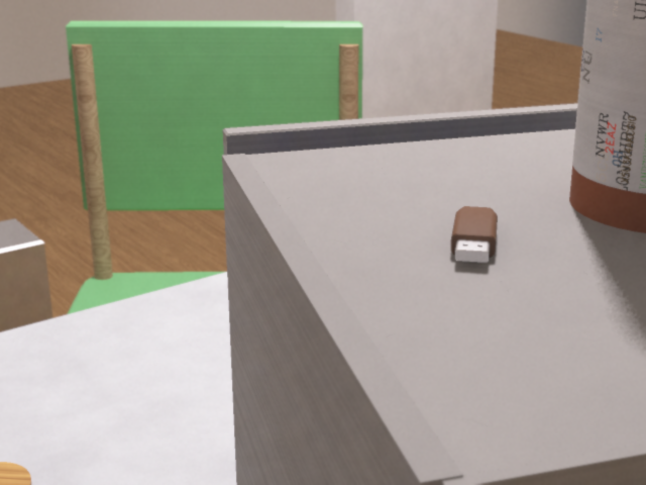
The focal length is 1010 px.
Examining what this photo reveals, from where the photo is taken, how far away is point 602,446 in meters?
0.234

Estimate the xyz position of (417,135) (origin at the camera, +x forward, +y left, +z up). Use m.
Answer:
(0.557, -0.052, 0.059)

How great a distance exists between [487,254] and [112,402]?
0.600 meters

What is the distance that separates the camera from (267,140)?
536mm

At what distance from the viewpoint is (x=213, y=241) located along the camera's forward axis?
116.13 inches

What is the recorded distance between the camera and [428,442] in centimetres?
23.6

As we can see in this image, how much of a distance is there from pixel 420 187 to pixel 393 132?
148 millimetres

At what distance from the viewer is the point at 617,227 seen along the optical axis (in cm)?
36.6

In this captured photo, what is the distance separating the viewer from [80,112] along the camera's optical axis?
1.473 meters

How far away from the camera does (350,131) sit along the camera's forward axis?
54.6cm

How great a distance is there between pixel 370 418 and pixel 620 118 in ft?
0.530

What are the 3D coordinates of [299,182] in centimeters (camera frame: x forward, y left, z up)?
(41.6, 1.0, 2.5)

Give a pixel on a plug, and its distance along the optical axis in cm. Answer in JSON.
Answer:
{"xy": [474, 234], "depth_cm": 33.8}

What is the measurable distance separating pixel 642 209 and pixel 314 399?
5.47 inches

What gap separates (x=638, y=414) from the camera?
0.247m
